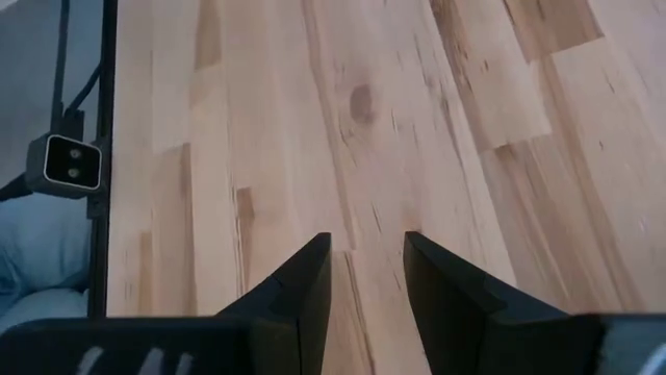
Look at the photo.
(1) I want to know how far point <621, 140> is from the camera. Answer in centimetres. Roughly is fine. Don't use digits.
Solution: Nineteen centimetres.
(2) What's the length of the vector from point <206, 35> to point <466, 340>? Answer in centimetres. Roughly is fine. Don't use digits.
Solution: Thirty-five centimetres.
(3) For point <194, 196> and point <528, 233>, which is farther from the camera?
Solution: Point <194, 196>.
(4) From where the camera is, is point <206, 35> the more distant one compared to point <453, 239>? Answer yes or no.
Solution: Yes.
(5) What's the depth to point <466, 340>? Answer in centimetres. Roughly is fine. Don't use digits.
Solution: Six centimetres.
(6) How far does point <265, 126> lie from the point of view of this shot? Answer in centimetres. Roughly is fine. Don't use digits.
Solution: Twenty-seven centimetres.
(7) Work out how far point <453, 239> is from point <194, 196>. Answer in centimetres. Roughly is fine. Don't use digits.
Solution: Twenty-one centimetres.
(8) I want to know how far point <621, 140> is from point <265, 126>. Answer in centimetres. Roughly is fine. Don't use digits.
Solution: Twenty-three centimetres.
